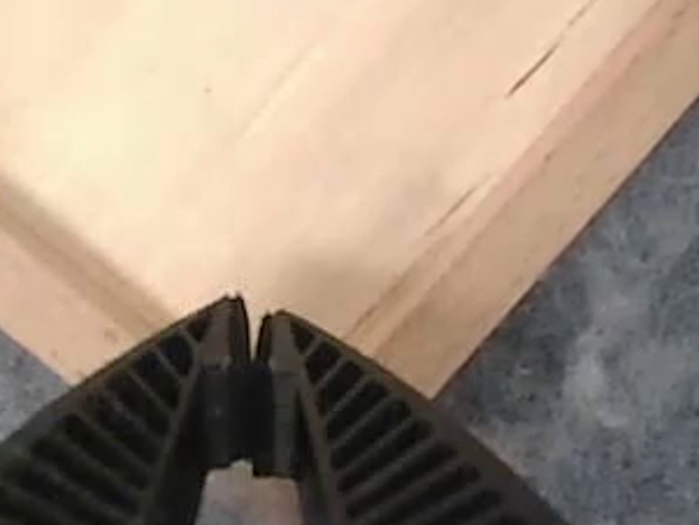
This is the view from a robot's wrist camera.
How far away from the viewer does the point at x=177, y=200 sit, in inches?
5.3 in

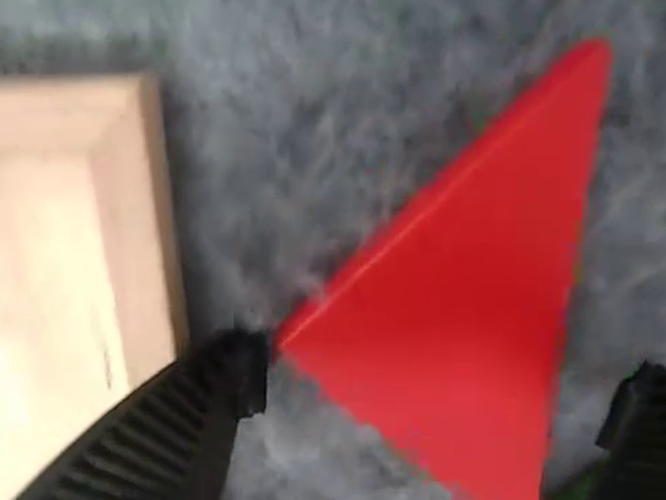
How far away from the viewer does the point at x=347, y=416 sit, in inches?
4.8 in

